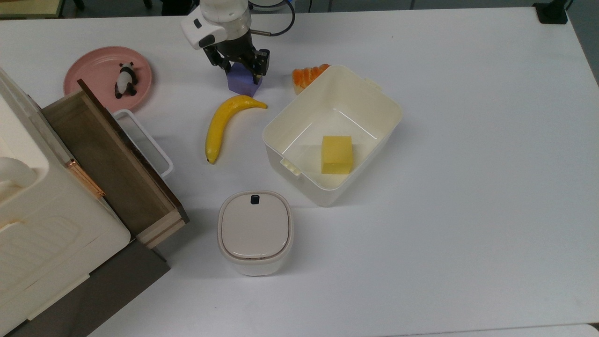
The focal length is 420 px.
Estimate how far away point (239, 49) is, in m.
0.830
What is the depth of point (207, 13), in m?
0.743
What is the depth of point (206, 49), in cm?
88.4
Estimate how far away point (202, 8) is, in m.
0.746
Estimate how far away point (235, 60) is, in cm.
89.9
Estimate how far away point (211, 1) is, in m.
0.704
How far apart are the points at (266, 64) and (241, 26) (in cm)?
12.4
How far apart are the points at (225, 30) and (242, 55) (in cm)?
10.9
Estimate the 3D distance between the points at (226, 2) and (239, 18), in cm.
4.8
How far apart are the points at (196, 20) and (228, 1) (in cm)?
9.0
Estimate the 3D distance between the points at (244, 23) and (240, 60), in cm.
11.5
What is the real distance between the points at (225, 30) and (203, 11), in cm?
5.0
